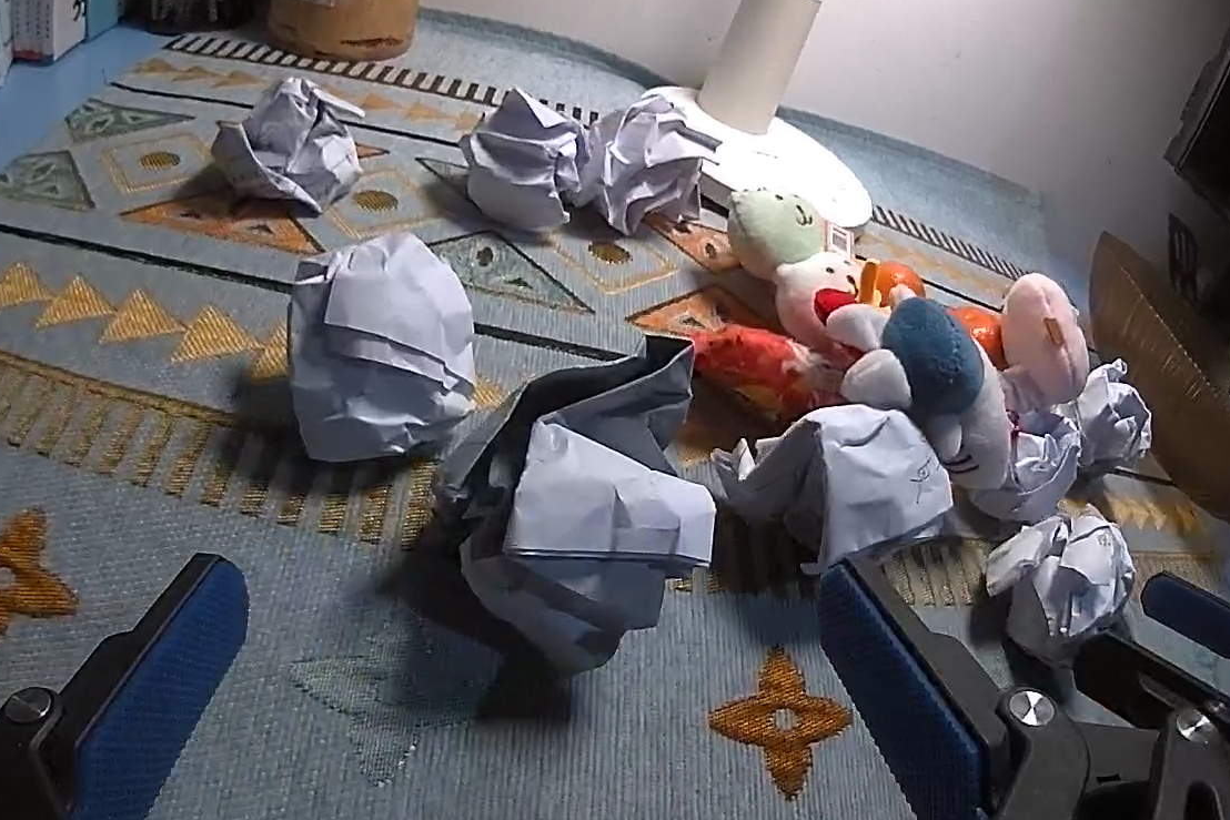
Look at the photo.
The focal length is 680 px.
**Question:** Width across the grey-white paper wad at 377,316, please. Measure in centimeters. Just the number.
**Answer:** 4.8

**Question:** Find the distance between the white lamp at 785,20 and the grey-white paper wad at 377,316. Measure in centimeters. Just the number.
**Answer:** 32.7

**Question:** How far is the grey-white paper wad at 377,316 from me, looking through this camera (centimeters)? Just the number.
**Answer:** 15.9

